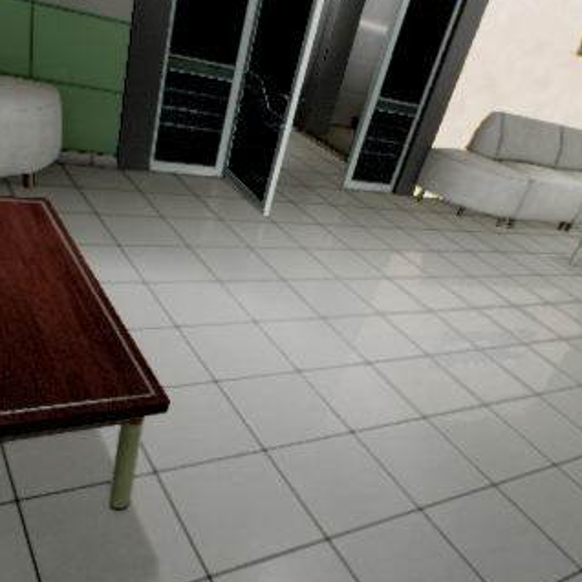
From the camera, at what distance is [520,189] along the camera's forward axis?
6834 millimetres

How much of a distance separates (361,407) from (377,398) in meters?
0.16

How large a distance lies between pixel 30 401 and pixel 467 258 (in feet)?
15.7

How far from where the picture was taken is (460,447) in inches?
114

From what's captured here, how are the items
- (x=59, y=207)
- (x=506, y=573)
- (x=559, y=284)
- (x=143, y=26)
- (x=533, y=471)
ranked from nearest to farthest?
1. (x=506, y=573)
2. (x=533, y=471)
3. (x=59, y=207)
4. (x=143, y=26)
5. (x=559, y=284)

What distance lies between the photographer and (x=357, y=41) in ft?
31.7

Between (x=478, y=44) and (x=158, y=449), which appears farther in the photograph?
(x=478, y=44)

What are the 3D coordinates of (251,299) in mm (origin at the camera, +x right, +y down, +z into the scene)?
(-252, 76, 3722)

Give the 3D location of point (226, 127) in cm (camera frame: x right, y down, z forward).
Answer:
(-61, -146, 564)

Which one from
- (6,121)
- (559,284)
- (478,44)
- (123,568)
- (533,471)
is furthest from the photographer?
(478,44)

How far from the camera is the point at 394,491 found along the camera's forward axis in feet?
8.08

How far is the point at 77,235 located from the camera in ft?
12.7

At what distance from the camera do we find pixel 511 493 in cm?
267

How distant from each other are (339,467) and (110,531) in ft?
3.39

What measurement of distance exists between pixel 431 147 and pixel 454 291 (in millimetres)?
2748

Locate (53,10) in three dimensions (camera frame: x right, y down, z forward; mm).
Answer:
(-1713, -1978, 4484)

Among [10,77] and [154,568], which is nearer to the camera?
[154,568]

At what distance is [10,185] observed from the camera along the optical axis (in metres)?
4.28

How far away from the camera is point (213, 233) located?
4525 mm

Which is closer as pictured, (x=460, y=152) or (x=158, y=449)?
(x=158, y=449)

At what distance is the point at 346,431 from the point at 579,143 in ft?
22.6

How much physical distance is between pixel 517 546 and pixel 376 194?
4.98 metres

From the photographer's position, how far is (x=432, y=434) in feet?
9.60
